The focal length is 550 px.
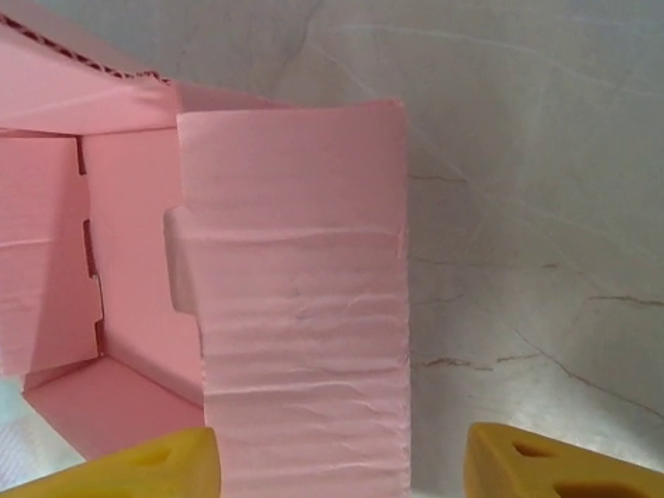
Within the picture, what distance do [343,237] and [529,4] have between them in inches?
2.05

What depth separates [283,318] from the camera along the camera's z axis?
9.1 cm

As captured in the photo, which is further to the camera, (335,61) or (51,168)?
(51,168)

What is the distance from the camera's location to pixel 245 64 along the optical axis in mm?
152

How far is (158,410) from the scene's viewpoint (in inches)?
7.38

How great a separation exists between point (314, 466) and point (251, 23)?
0.112m

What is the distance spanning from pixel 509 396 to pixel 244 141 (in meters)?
0.073

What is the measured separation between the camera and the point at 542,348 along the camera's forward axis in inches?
4.13

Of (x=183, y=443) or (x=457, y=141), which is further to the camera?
(x=457, y=141)

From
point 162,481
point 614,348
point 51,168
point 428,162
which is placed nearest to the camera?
point 162,481

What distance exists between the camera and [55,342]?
0.715 feet

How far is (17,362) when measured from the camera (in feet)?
0.688

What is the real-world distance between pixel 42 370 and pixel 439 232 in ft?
0.584

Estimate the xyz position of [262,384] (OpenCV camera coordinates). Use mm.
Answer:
(-12, 23, 94)

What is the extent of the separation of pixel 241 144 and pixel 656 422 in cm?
8.3

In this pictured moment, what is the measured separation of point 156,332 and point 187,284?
0.382 ft

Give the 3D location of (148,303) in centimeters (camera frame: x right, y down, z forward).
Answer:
(-6.6, 1.9, 19.8)

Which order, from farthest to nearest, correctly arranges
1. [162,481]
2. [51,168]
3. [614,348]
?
[51,168], [614,348], [162,481]

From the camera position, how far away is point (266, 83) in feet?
0.483

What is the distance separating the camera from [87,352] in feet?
0.740

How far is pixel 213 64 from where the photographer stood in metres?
0.162

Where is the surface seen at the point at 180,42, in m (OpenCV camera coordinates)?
(-0.047, -0.065, 0.172)

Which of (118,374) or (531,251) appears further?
(118,374)
